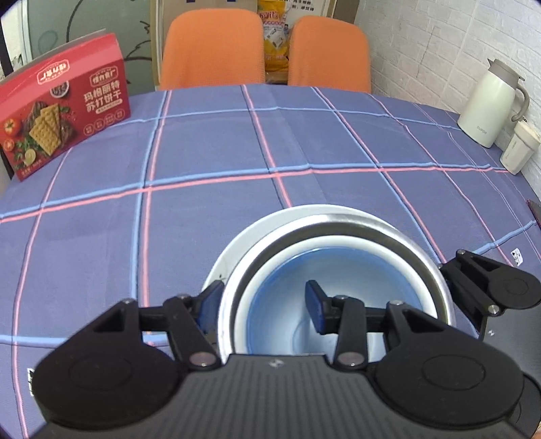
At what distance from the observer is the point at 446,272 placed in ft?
0.465

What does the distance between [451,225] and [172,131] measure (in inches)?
15.91

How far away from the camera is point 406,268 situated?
134mm

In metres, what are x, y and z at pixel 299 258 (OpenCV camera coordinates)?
(0.011, 0.018, 0.138)

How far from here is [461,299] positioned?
126mm

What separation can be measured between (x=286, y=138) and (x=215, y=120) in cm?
11.2

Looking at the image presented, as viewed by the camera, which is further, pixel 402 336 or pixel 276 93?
pixel 276 93

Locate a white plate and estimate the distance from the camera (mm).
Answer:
(237, 247), 151 mm

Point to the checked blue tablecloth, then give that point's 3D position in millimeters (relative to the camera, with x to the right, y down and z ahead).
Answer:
(210, 203), at (-70, -22, 245)

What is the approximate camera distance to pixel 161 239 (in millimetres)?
211

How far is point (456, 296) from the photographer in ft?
0.428

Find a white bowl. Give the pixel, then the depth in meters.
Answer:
(342, 244), 0.141 meters

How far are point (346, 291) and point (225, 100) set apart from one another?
378 mm

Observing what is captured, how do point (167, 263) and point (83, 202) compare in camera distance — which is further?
point (83, 202)

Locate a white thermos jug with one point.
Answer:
(490, 101)

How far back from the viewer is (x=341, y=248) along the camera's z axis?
142 mm

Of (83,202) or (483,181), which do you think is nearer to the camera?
(83,202)

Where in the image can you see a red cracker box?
(64, 111)

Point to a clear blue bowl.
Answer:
(284,297)

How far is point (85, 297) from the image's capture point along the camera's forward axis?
0.161 m

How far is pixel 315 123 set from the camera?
37.6 centimetres

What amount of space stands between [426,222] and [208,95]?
1.333 ft

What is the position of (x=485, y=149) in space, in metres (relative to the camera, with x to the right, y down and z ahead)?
(0.562, -0.205, 0.494)
